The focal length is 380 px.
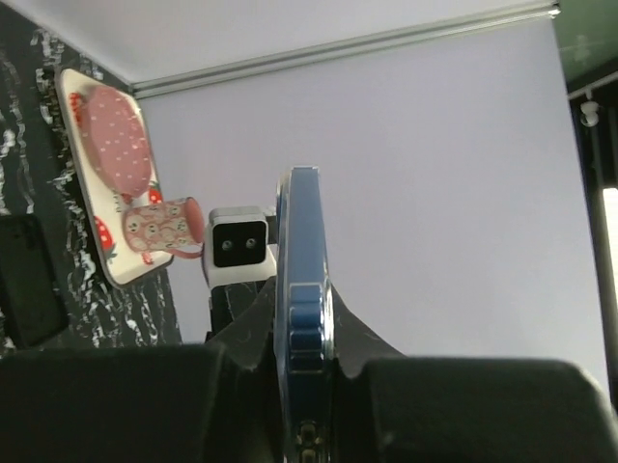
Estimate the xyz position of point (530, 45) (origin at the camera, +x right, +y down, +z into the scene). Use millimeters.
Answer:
(485, -418, 821)

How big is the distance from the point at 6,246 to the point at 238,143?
0.535 meters

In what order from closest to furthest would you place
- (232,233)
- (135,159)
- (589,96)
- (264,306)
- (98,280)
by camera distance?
(264,306)
(232,233)
(98,280)
(135,159)
(589,96)

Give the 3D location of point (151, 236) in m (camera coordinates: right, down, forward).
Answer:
(-0.279, 0.003, 0.656)

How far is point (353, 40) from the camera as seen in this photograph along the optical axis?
833 mm

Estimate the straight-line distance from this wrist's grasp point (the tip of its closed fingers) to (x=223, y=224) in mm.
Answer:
140

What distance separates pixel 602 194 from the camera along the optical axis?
7.506 ft

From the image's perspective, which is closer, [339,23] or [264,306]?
[264,306]

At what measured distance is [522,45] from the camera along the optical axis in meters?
0.822

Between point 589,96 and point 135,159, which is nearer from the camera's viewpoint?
point 135,159

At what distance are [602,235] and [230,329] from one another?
293.1 centimetres

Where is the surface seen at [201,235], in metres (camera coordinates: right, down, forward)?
(-0.204, 0.002, 0.703)

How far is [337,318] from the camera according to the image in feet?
0.322

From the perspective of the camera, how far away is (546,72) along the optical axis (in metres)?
0.822

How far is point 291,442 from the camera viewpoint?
84 mm

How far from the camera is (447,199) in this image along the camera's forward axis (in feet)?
2.779

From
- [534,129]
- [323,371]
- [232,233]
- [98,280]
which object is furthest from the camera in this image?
[534,129]

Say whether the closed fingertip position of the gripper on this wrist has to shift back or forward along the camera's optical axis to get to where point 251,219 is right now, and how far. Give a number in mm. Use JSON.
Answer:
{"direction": "forward", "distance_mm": 130}

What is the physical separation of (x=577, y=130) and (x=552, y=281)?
2079mm

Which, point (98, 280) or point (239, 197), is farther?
point (239, 197)

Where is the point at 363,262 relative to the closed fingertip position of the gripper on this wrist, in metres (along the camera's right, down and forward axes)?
(0.124, 0.045, 0.719)

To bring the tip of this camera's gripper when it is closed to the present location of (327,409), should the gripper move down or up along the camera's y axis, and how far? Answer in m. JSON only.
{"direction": "down", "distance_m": 0.018}

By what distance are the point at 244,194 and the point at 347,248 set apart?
0.267 meters

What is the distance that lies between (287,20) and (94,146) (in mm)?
418

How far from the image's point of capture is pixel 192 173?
0.875m

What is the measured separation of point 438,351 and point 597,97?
210.3cm

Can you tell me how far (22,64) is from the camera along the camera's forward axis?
49.5cm
